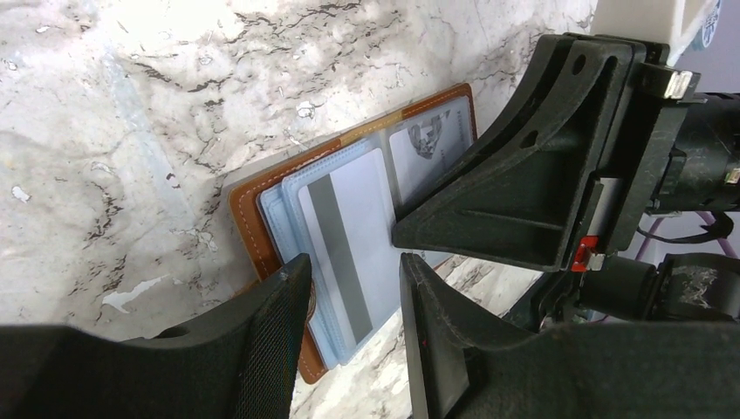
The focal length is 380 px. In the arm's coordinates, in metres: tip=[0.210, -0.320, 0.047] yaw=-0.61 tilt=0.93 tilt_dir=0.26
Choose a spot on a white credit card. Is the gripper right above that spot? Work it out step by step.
White credit card: pixel (346, 201)
Spot straight below the gripper: (319, 246)
Error right in the picture ≈ 0.016 m
Error up in the picture ≈ 0.019 m
Picture right, in the arm's axes = (cos(yaw), sin(yaw)) = (cos(-0.61), sin(-0.61)) = (0.820, -0.573)
Picture up, in the arm's axes = (-sin(yaw), cos(yaw)) = (0.573, 0.820)
Move = error right × picture right + error up × picture up = 0.016 × (0.820, -0.573) + 0.019 × (0.573, 0.820) = (0.024, 0.006) m
Target = tip + move = (0.210, -0.320) + (0.024, 0.006) = (0.234, -0.314) m
Distance to move = √(0.024² + 0.006²) = 0.025 m
Lined up (within 0.02 m)? 0.025 ≥ 0.02, so no
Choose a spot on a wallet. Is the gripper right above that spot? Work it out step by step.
Wallet: pixel (273, 196)
Spot straight below the gripper: (319, 246)
Error right in the picture ≈ -0.020 m
Error up in the picture ≈ 0.024 m
Picture right, in the arm's axes = (cos(yaw), sin(yaw)) = (cos(-0.61), sin(-0.61)) = (0.820, -0.573)
Picture up, in the arm's axes = (-sin(yaw), cos(yaw)) = (0.573, 0.820)
Move = error right × picture right + error up × picture up = -0.020 × (0.820, -0.573) + 0.024 × (0.573, 0.820) = (-0.003, 0.031) m
Target = tip + move = (0.210, -0.320) + (-0.003, 0.031) = (0.207, -0.289) m
Distance to move = √((-0.003)² + 0.031²) = 0.031 m
Lined up (within 0.02 m)? 0.031 ≥ 0.02, so no
